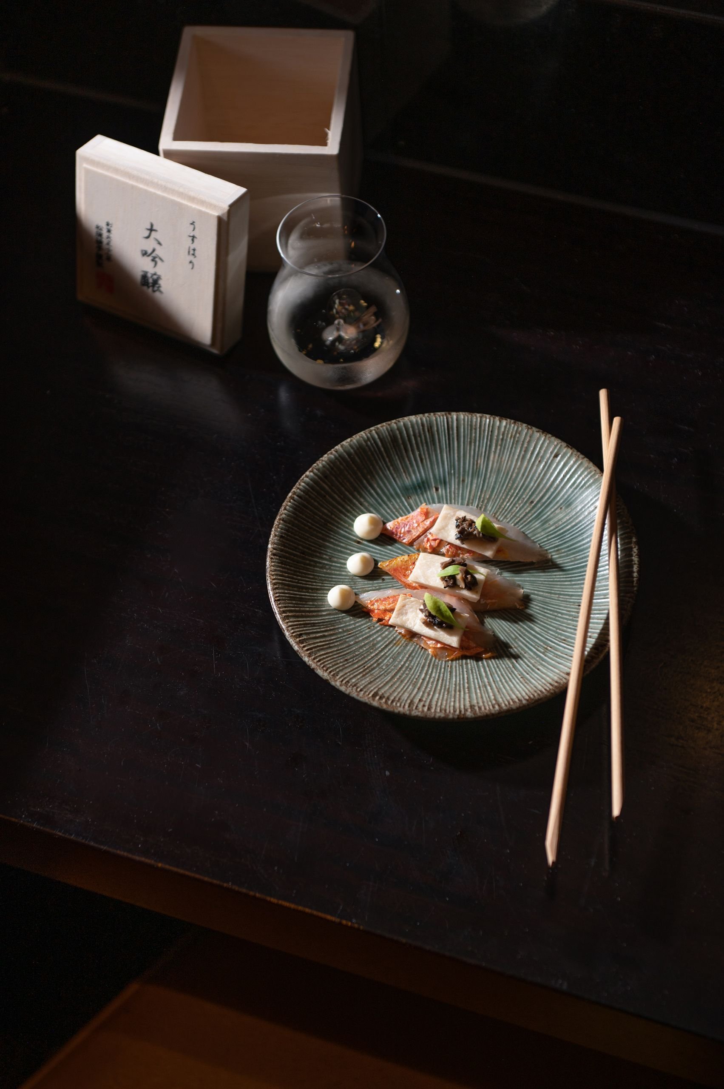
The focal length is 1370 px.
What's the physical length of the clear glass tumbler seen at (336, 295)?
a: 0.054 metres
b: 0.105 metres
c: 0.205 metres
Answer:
b: 0.105 metres
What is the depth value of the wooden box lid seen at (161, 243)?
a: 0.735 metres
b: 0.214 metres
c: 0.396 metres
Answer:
a: 0.735 metres
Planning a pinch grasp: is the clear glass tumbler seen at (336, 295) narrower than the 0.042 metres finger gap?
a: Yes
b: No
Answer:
b: No
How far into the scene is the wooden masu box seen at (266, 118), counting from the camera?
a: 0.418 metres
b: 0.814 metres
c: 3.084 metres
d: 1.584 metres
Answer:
b: 0.814 metres
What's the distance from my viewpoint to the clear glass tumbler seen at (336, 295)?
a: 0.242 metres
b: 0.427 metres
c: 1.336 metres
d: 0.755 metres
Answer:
d: 0.755 metres
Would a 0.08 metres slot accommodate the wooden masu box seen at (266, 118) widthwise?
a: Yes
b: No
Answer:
b: No
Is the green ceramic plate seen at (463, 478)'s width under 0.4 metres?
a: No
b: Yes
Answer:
b: Yes
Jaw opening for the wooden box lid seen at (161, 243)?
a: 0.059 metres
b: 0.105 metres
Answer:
b: 0.105 metres
